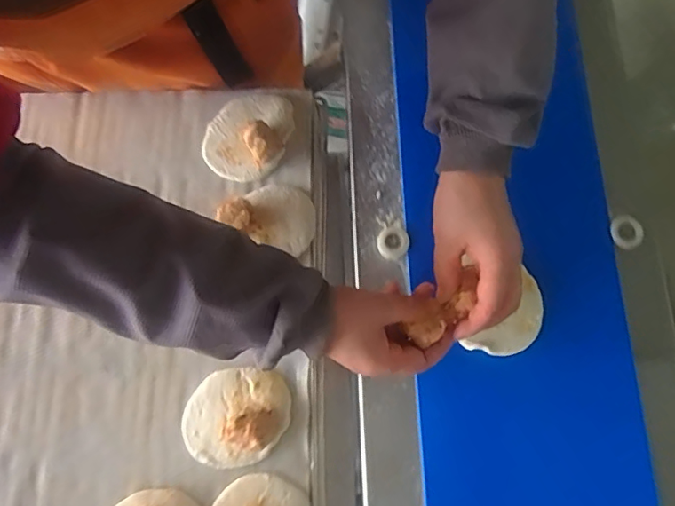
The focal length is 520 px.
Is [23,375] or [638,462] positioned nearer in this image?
[638,462]

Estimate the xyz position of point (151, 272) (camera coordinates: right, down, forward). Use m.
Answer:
(-0.123, 0.013, 0.347)

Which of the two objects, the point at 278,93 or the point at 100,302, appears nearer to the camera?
the point at 100,302

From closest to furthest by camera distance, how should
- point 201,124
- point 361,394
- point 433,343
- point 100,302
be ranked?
point 100,302
point 433,343
point 361,394
point 201,124

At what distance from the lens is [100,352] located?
1.703ft

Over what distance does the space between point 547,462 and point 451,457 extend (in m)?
0.09

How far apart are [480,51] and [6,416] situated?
1.760 ft

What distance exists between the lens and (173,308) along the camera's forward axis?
0.36m

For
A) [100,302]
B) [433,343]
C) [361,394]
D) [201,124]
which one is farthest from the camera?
[201,124]

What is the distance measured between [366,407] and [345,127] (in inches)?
11.48

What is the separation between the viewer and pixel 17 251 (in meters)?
0.32

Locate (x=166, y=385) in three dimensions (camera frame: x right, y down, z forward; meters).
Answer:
(-0.167, 0.130, 0.512)

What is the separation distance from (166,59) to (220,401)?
1.111 ft

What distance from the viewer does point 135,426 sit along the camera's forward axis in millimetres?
506

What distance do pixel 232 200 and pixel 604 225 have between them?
0.36 meters

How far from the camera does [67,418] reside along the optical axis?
50.8 centimetres

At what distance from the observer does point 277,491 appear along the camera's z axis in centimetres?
47.5

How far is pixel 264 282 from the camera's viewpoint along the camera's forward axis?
1.251 feet

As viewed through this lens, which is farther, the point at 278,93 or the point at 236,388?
the point at 278,93

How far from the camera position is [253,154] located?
0.54 metres

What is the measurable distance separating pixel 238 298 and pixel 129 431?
0.781 ft

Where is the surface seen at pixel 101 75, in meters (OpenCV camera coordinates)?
(-0.233, -0.176, 0.518)

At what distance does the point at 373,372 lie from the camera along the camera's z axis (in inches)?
16.45
